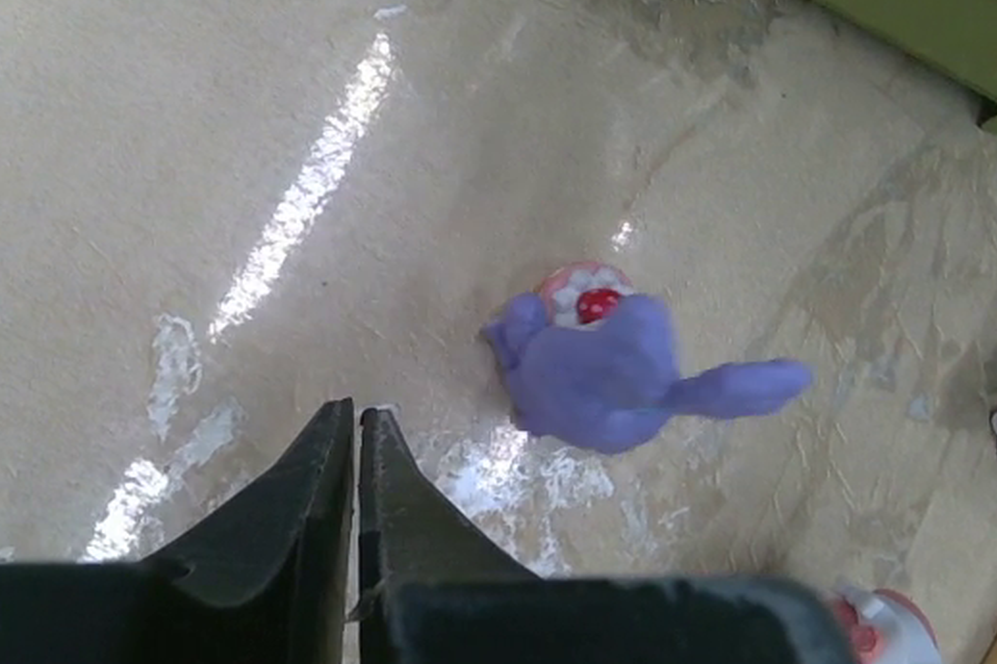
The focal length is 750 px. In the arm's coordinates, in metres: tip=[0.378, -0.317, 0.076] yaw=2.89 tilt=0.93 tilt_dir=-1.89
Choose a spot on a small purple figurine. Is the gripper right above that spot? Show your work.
Small purple figurine: pixel (589, 360)
Going straight down, the gripper lands at: (347, 404)
Gap right in the picture ≈ 0.047 m
Gap up in the picture ≈ 0.013 m
Picture right, in the arm's axes = (cos(yaw), sin(yaw)) = (cos(2.89), sin(2.89)) = (-0.969, 0.249)
Picture up, in the arm's axes = (-sin(yaw), cos(yaw)) = (-0.249, -0.969)
Move = gap right × picture right + gap up × picture up = 0.047 × (-0.969, 0.249) + 0.013 × (-0.249, -0.969) = (-0.049, -0.001) m
New position = tip + move = (0.378, -0.317) + (-0.049, -0.001) = (0.329, -0.318) m
Distance to move = √((-0.049)² + (-0.001)²) = 0.049 m
Lined up (within 0.02 m)? 0.049 ≥ 0.02, so no
